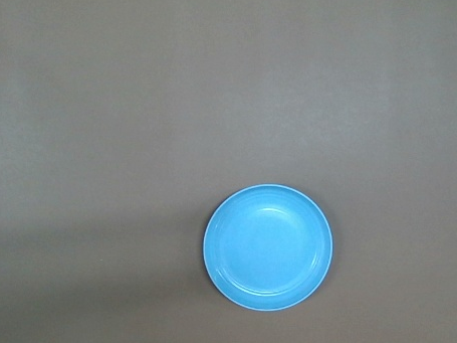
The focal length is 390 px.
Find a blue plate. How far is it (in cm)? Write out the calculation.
Position in the image: (267, 236)
Edges: (204, 247), (331, 247)
Size in pixels = 331 - 204 = 127 px
Physical size ≈ 19.5 cm
Distance = focal length × physical size / size in pixels = 390 × 19.5 / 127 = 59.9 cm
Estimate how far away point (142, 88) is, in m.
0.56
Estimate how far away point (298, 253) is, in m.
0.61
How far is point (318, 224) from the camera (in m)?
0.60
